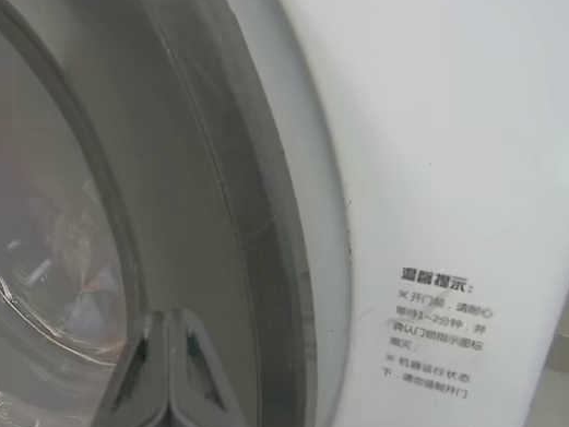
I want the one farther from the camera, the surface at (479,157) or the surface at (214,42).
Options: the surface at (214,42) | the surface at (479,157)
the surface at (479,157)

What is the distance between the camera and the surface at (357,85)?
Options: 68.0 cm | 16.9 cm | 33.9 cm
16.9 cm

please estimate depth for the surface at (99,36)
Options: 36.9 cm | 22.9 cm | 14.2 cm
14.2 cm

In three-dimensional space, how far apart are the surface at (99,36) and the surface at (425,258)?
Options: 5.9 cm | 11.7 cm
11.7 cm

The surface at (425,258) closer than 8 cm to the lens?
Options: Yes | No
No

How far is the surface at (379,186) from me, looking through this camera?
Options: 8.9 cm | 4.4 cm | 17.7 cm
17.7 cm

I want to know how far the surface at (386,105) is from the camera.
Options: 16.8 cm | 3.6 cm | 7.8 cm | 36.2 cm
16.8 cm

